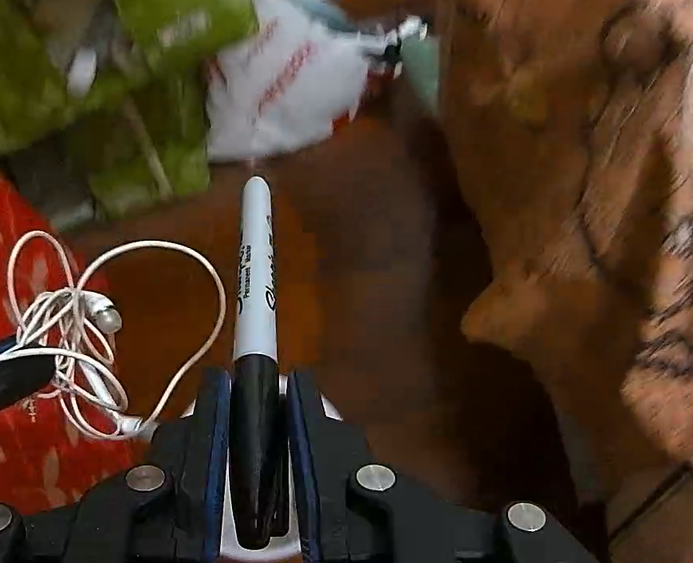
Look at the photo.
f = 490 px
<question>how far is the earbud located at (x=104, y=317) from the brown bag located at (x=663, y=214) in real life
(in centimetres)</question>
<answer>about 28.5 centimeters</answer>
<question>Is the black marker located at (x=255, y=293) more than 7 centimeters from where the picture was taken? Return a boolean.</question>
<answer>true</answer>
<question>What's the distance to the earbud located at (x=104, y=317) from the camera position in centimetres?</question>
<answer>about 19.2 centimeters</answer>
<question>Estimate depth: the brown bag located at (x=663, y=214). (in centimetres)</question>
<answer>about 22.5 centimeters</answer>
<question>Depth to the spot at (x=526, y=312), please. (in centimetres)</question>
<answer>about 31.2 centimeters</answer>
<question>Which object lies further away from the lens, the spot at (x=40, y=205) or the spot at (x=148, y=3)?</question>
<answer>the spot at (x=40, y=205)</answer>
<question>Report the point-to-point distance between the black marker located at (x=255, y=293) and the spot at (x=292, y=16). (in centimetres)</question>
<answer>about 67.5 centimeters</answer>
